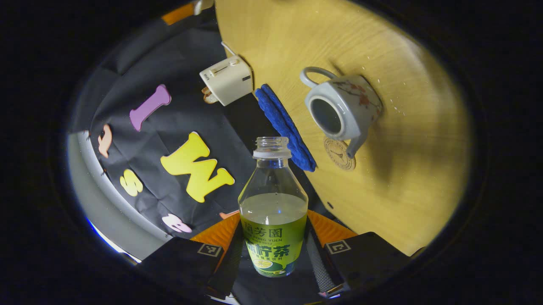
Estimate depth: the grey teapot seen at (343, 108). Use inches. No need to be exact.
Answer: I'd say 3 in.
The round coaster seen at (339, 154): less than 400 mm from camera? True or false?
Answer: true
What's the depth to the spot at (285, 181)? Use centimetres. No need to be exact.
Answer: Somewhere near 10 cm.
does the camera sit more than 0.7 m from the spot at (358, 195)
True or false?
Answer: false
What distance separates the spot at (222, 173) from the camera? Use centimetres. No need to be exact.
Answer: The depth is 61 cm.
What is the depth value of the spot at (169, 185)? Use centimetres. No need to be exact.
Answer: Estimated at 58 cm.
